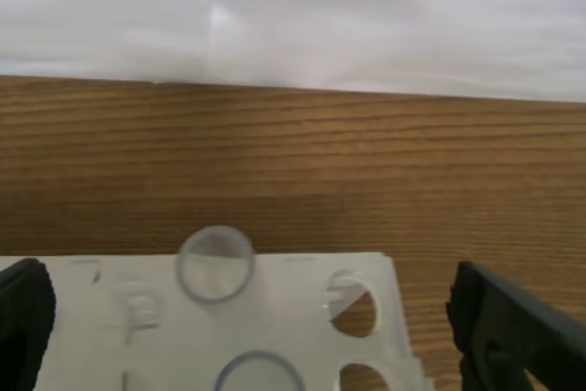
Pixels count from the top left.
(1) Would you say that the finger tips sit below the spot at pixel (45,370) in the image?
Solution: No.
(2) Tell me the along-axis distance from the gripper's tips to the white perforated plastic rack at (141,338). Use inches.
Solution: Along the tool axis, the white perforated plastic rack sits beyond the tool tip by 0.3in.
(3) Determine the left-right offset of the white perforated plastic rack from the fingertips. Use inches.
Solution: The off-center distance of the white perforated plastic rack from the gripper centerline is 1.2in to the left.
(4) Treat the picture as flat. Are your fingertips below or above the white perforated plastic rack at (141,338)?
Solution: In the picture, the fingertips are above the white perforated plastic rack at (141,338).
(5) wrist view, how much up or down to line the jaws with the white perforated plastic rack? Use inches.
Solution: To line the gripper up with the white perforated plastic rack in its own frame, it must move 1.1in down.
